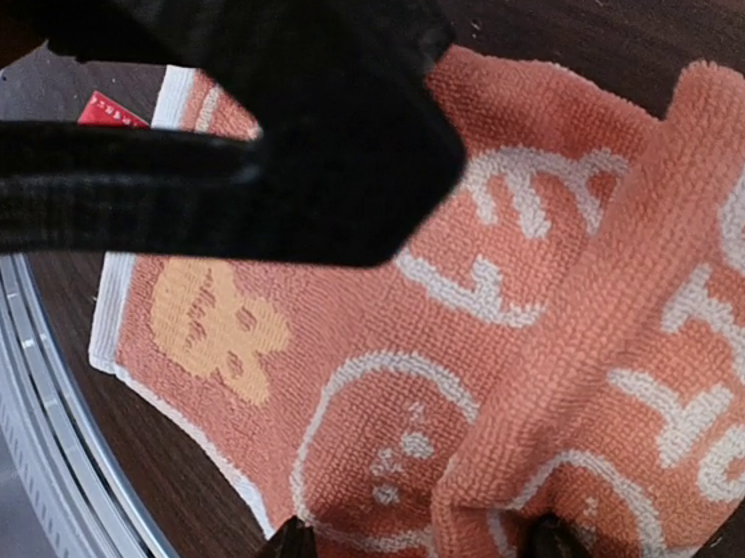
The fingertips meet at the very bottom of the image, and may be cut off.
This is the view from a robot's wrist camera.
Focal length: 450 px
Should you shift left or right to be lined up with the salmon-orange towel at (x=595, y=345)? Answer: Right.
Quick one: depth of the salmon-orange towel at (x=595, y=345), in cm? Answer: 6.3 centimeters.
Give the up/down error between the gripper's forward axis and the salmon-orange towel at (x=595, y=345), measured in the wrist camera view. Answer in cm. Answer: Up 5.5 centimeters.
